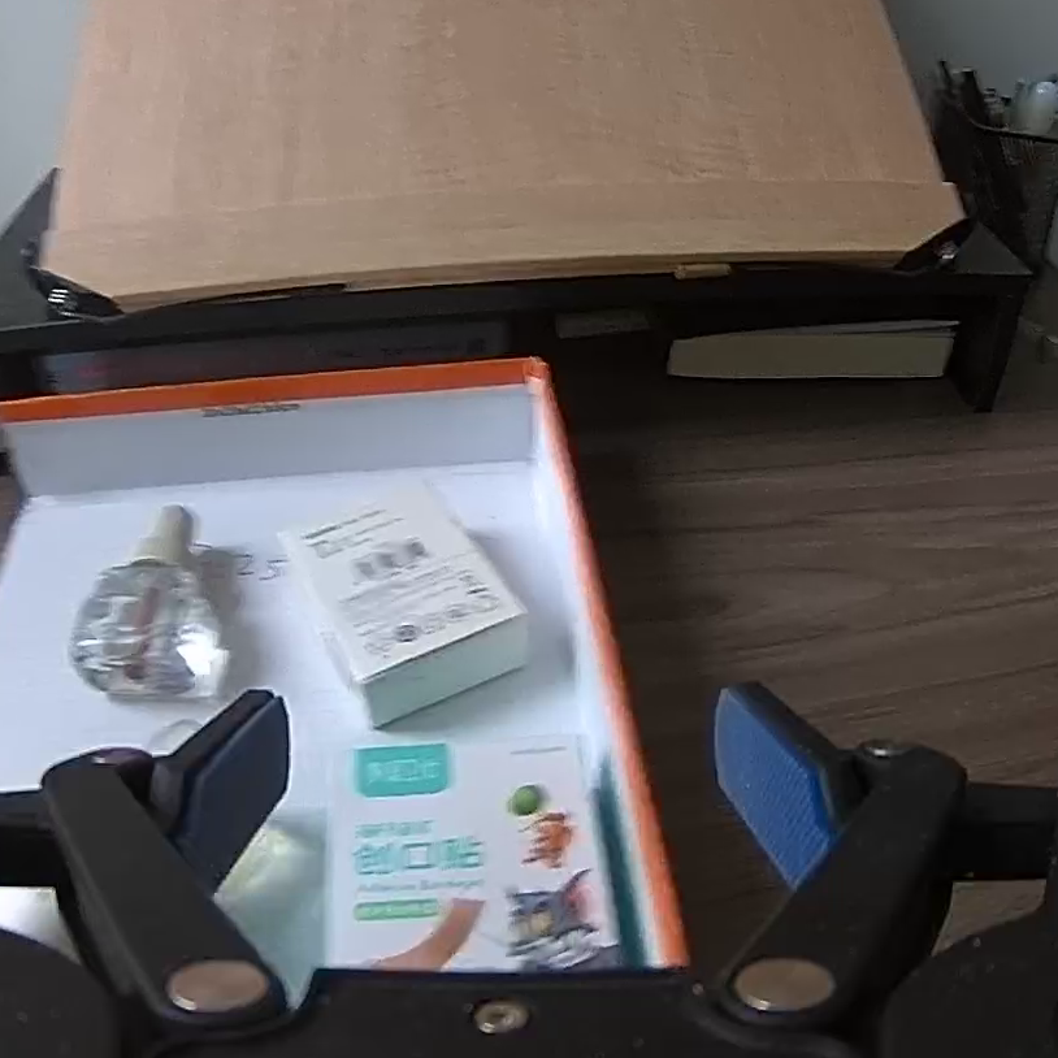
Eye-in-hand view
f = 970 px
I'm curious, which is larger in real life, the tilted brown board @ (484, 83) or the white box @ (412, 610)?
the tilted brown board

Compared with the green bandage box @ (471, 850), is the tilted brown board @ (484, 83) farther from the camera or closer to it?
farther

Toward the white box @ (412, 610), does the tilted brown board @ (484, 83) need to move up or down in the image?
down

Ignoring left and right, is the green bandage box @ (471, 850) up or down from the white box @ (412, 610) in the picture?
down

